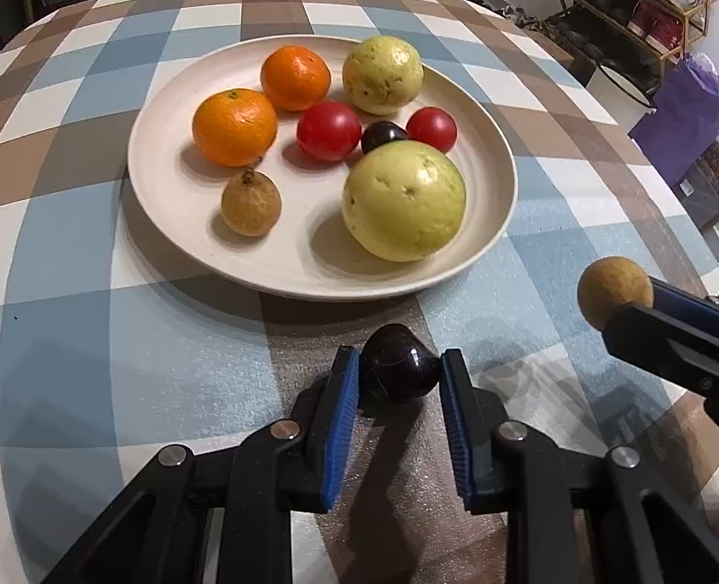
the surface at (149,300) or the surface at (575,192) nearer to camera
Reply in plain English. That's the surface at (149,300).
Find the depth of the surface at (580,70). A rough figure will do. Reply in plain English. Somewhere near 1361 millimeters.
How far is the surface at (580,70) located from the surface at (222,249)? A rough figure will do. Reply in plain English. About 1945 millimeters.
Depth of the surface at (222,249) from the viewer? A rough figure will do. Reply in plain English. About 172 millimeters.
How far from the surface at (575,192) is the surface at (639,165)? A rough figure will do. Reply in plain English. They're about 170 millimeters apart.
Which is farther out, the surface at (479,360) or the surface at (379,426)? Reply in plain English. The surface at (479,360) lies farther out.
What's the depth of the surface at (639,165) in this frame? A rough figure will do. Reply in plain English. The surface at (639,165) sits about 326 millimeters away.
